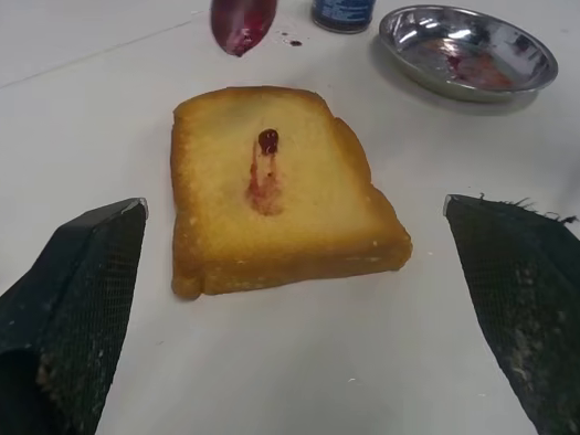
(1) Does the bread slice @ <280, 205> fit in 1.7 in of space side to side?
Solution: No
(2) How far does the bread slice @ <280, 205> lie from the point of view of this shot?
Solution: 9 in
